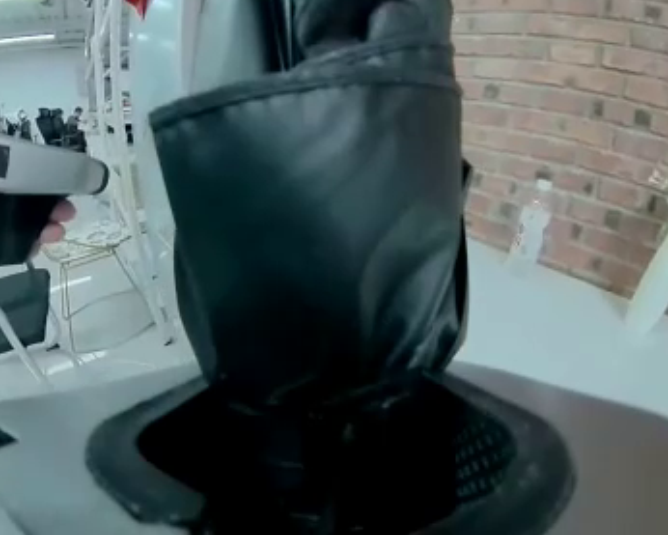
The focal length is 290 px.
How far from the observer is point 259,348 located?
0.078 meters

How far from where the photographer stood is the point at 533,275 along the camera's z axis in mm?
626

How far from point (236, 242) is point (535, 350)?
531mm

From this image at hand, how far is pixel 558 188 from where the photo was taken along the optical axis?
0.569 metres

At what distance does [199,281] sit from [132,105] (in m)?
1.001

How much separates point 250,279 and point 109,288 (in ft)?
6.242

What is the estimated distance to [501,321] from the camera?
19.50 inches

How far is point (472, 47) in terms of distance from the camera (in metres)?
0.556

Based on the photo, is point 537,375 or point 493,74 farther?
point 493,74

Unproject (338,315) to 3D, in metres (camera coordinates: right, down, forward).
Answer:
(0.001, 0.012, 0.074)

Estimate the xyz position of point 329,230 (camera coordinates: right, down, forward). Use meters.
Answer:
(-0.001, -0.008, 0.066)

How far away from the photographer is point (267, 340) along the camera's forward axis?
77 mm

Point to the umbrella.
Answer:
(321, 188)

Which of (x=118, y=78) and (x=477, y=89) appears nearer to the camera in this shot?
(x=477, y=89)

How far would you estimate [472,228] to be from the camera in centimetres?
76.5

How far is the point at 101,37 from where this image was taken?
0.852 metres

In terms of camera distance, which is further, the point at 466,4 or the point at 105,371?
the point at 105,371

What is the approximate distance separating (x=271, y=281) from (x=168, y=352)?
1.425 metres
